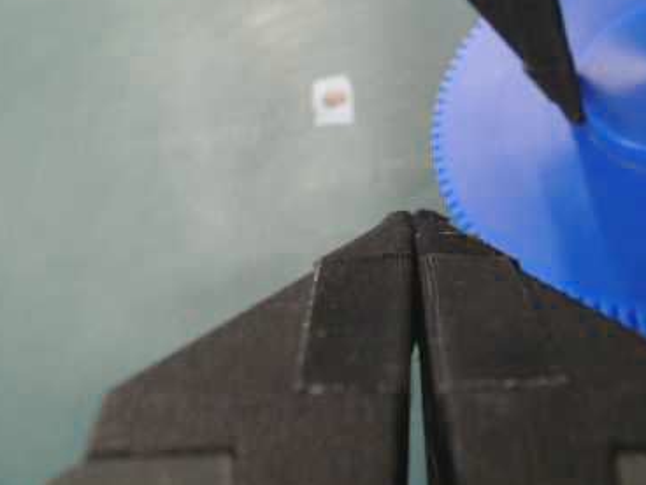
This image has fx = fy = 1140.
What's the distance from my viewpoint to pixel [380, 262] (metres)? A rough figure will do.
Pixel [380, 262] sits about 0.13 m away.
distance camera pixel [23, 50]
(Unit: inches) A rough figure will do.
Around 22 in.
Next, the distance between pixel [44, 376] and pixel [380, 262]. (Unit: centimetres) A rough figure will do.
About 32 cm.
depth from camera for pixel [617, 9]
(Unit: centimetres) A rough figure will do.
About 28 cm.
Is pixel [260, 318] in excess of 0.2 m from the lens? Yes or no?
no
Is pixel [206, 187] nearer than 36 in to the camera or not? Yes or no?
yes
